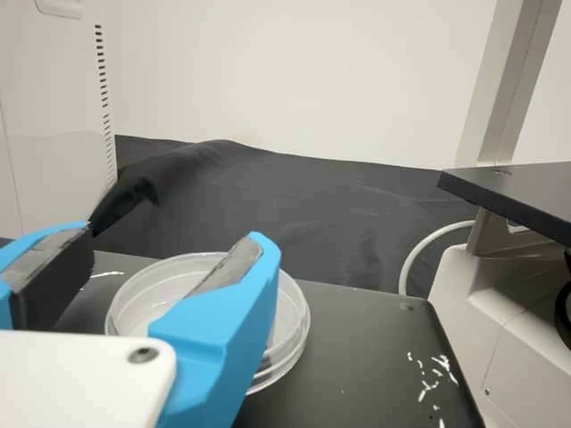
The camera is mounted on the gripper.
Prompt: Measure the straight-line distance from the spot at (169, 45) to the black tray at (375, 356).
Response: 1.096 m

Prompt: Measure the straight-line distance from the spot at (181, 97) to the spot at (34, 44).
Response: 0.806 m

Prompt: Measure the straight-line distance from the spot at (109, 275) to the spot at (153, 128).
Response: 1.034 m

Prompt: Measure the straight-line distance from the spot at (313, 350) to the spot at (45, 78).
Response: 0.369 m

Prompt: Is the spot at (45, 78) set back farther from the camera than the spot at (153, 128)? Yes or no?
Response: no

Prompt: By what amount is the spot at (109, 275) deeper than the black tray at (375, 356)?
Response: 0.044 m

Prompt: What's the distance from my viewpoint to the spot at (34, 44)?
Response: 0.354 m

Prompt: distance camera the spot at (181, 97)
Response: 1.134 m

